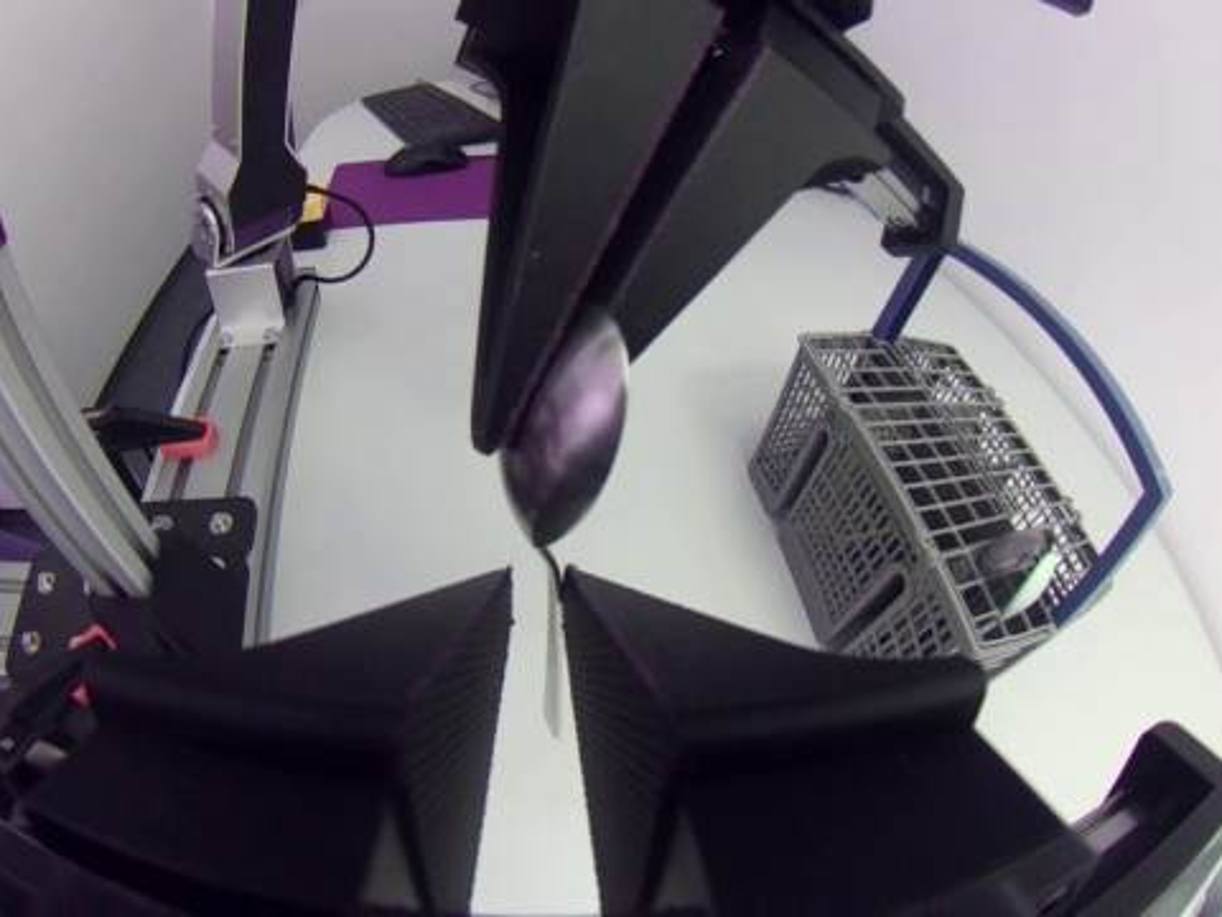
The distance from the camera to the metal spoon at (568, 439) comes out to 3 in.
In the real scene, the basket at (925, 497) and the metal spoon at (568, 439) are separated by 10 in, point to point.
